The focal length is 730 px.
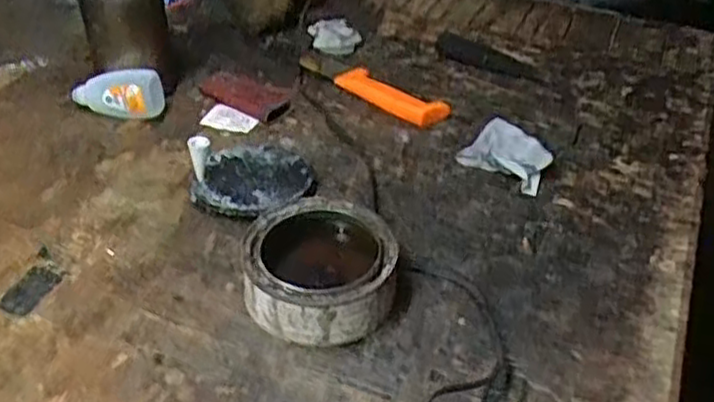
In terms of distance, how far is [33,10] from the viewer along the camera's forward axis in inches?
32.47

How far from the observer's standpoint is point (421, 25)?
843mm

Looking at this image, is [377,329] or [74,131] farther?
[74,131]

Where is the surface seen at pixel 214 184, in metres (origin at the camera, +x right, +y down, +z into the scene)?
(-0.113, -0.013, 0.582)

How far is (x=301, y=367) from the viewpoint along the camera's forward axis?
472 millimetres

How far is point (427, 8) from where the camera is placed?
0.865 m

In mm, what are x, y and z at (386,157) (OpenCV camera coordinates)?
(26, -39, 654)

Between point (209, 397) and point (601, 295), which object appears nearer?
point (209, 397)

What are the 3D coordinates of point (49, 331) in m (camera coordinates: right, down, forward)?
(-0.205, 0.087, 0.491)

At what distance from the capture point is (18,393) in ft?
1.475

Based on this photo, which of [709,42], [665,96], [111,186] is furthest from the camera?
[709,42]

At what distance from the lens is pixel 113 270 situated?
1.751 ft

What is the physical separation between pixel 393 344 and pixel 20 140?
1.312 feet

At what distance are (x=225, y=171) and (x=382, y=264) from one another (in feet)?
0.587

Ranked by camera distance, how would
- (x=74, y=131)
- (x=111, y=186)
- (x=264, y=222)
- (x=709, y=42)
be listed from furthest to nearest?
1. (x=709, y=42)
2. (x=74, y=131)
3. (x=111, y=186)
4. (x=264, y=222)

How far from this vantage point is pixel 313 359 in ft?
1.567

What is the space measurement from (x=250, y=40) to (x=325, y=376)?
0.453 m

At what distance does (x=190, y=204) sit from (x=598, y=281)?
31.8 cm

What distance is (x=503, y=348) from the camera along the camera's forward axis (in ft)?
1.601

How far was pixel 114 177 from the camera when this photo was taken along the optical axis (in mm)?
621

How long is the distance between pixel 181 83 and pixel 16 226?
0.234 m

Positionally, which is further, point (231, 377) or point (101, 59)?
point (101, 59)

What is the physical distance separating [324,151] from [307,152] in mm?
15
